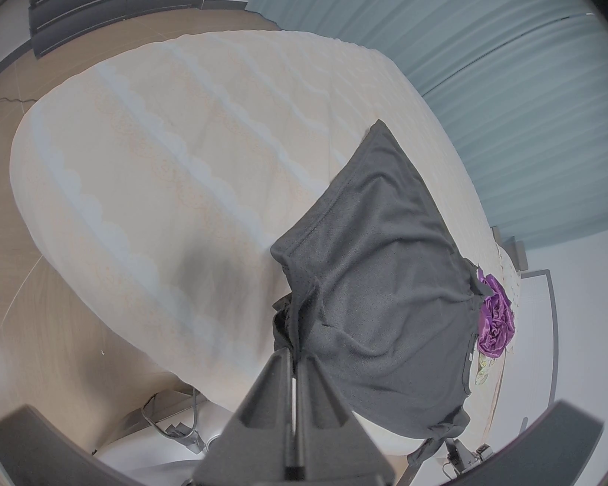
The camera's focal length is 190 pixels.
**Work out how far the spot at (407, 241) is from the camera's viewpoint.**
Approximately 25.0 centimetres

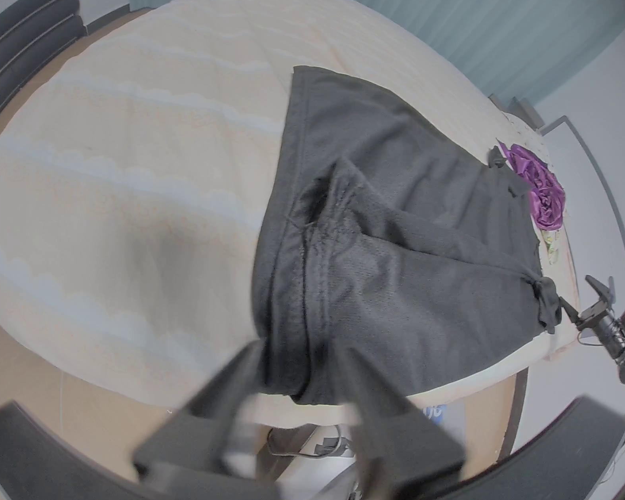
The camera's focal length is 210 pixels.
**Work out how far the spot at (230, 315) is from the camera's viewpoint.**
Approximately 9.4 centimetres

